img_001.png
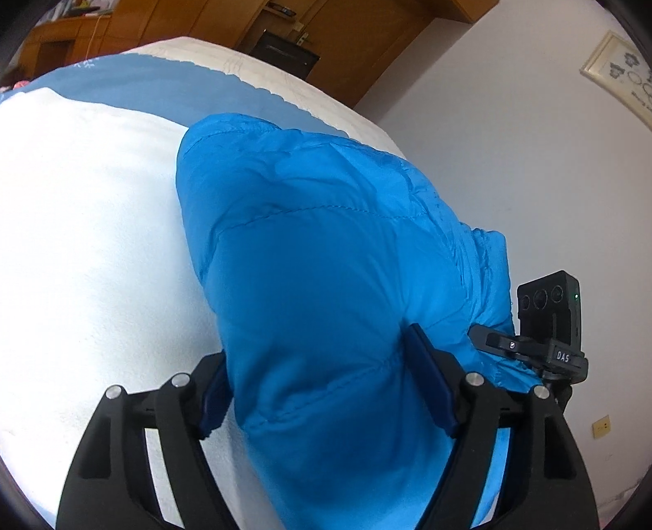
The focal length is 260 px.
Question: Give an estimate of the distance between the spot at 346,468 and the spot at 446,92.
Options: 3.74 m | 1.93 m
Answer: 1.93 m

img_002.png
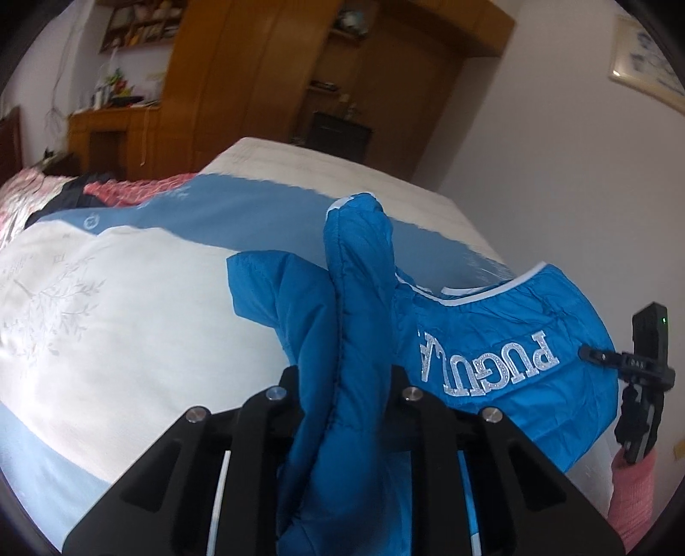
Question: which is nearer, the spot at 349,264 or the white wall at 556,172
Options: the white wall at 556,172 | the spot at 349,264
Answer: the spot at 349,264

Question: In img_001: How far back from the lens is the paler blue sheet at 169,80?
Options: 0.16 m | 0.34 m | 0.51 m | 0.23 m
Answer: 0.23 m

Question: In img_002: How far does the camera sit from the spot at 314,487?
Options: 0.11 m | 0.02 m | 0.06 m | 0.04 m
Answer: 0.06 m

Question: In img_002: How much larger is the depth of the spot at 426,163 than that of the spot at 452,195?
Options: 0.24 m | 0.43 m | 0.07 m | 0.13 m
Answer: 0.43 m

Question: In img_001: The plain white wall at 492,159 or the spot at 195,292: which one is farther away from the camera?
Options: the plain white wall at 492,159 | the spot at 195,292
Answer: the plain white wall at 492,159

